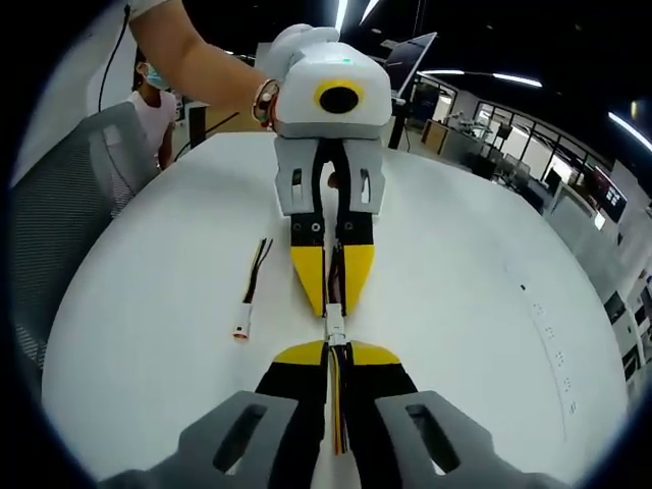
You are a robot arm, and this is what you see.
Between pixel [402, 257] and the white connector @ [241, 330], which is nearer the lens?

the white connector @ [241, 330]

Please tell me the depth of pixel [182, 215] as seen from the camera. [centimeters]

about 21.0 cm

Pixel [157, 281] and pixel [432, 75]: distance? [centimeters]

about 697.4 cm

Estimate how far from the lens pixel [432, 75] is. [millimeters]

about 4160 mm

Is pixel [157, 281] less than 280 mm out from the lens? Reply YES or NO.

YES

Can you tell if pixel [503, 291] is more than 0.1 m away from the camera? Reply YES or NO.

YES

